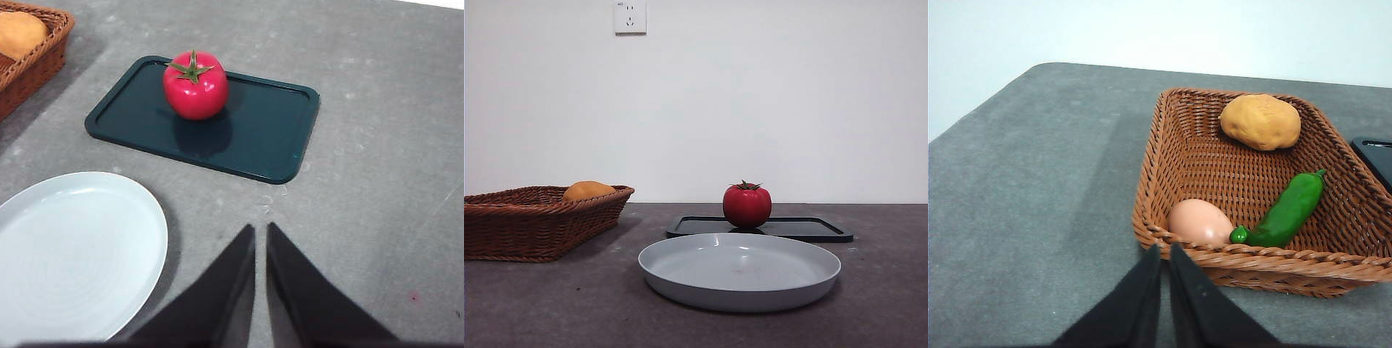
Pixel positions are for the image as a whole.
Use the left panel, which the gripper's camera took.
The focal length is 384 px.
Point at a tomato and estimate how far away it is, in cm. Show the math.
Pixel: (196, 84)
Endpoints: (187, 52), (204, 119)
Apparent span = sqrt((204 - 187)^2 + (119 - 52)^2) = 69 px
Real span ≈ 8.3 cm
Distance from the camera = focal length * real span / apparent span = 384 * 8.3 / 69 = 46.2 cm
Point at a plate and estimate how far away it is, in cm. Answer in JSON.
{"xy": [30, 299], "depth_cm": 33.1}
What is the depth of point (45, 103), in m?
0.500
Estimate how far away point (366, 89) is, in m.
0.523
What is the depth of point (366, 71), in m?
0.548
